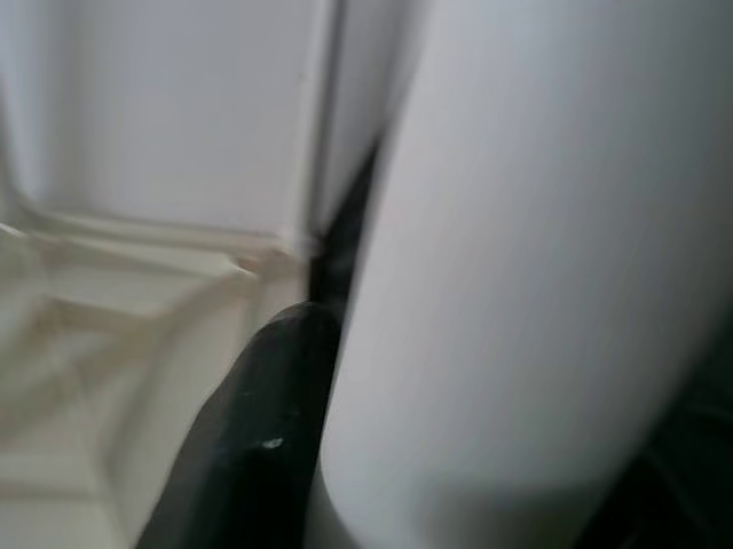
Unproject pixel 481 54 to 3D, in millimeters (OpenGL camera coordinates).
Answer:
(12, 22, -47)

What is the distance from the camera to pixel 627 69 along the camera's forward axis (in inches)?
1.70

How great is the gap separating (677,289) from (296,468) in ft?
0.163

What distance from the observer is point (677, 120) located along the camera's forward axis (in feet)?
0.144

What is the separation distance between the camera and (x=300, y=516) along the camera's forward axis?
0.057 meters

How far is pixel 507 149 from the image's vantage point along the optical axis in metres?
0.048

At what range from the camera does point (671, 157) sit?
0.149 ft

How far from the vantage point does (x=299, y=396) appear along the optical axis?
0.062m

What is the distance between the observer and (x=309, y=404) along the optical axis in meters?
0.061

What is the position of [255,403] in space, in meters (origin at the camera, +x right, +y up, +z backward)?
(-0.014, -0.018, -0.061)

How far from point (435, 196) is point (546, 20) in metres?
0.020

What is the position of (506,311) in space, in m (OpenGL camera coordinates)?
(0.016, -0.005, -0.054)

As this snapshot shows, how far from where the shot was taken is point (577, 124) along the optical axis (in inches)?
1.79

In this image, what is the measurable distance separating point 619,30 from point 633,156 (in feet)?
0.039

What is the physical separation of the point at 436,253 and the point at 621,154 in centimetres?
2.2

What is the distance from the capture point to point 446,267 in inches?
2.15

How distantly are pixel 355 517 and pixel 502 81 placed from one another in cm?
5.4
